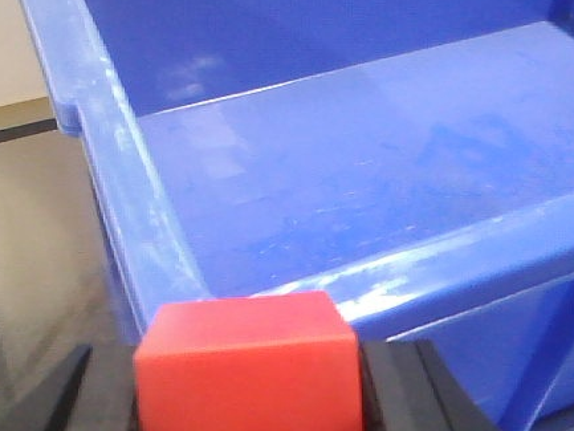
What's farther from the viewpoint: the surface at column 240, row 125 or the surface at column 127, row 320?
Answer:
The surface at column 240, row 125 sits farther back.
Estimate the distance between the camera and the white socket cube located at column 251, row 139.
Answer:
This photo doesn't show any white socket cube.
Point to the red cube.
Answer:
column 249, row 430
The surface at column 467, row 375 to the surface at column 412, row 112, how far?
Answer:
The distance is about 297 mm.
